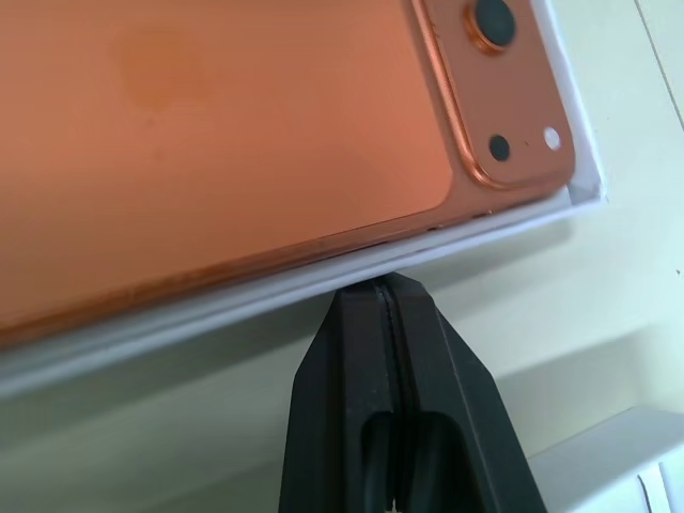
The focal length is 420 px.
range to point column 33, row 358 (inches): 2.7
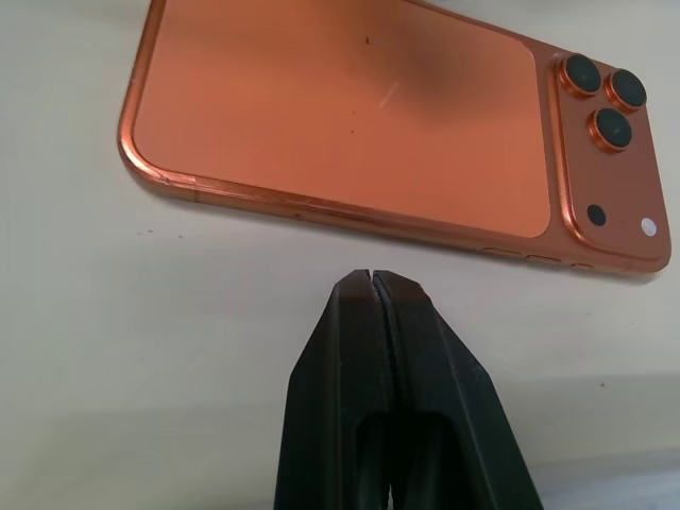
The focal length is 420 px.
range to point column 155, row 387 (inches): 3.5
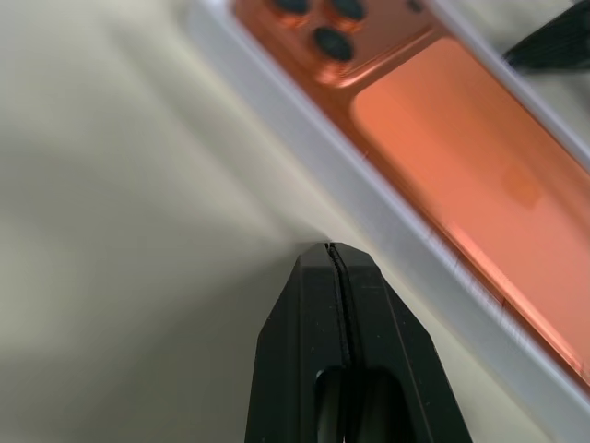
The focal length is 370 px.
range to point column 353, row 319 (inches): 2.5
